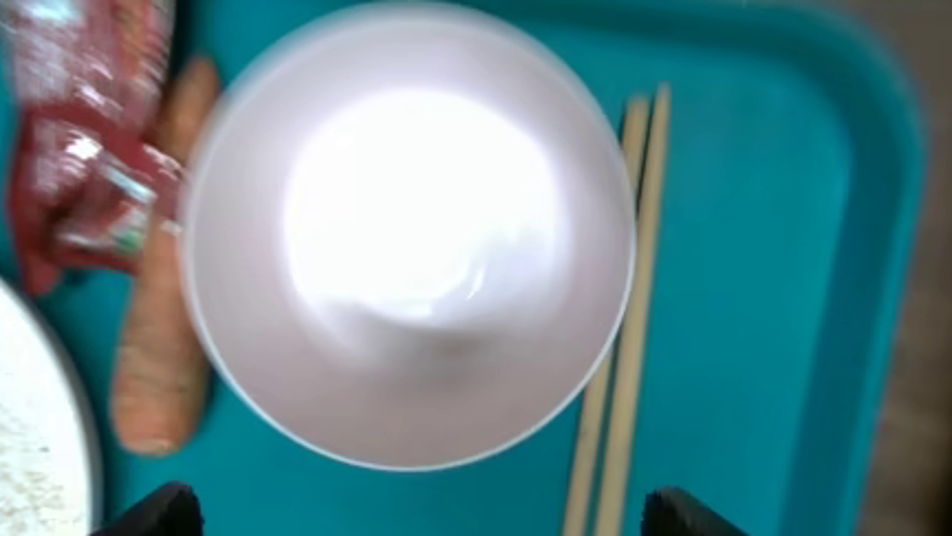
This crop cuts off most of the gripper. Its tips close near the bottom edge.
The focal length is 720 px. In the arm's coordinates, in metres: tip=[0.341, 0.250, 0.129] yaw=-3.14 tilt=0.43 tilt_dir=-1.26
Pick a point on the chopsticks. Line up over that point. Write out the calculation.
Chopsticks: pixel (626, 400)
Going straight down, the gripper lands at: (474, 372)
Offset right in the picture ≈ 0.047 m
Offset up in the picture ≈ -0.011 m
Picture right, in the arm's axes = (cos(yaw), sin(yaw)) = (cos(-3.14), sin(-3.14)) = (-1.000, -0.002)
Picture up, in the arm's axes = (-sin(yaw), cos(yaw)) = (0.002, -1.000)
Move = offset right · picture right + offset up · picture up = 0.047 · (-1.000, -0.002) + (-0.011) · (0.002, -1.000) = (-0.047, 0.011) m
Goal = tip + move = (0.341, 0.250) + (-0.047, 0.011) = (0.294, 0.261) m
Length of the move = √((-0.047)² + 0.011²) = 0.048 m
Lined up before moving (within 0.02 m)? 0.048 ≥ 0.02, so no
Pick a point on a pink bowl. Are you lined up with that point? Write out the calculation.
Pink bowl: pixel (408, 232)
Going straight down, the gripper lands at: (474, 372)
Offset right in the picture ≈ -0.020 m
Offset up in the picture ≈ 0.041 m
Picture right, in the arm's axes = (cos(yaw), sin(yaw)) = (cos(-3.14), sin(-3.14)) = (-1.000, -0.002)
Picture up, in the arm's axes = (-sin(yaw), cos(yaw)) = (0.002, -1.000)
Move = offset right · picture right + offset up · picture up = -0.020 · (-1.000, -0.002) + 0.041 · (0.002, -1.000) = (0.020, -0.041) m
Goal = tip + move = (0.341, 0.250) + (0.020, -0.041) = (0.361, 0.209) m
Length of the move = √(0.020² + (-0.041)²) = 0.046 m
Lined up (within 0.02 m)? 0.046 ≥ 0.02, so no
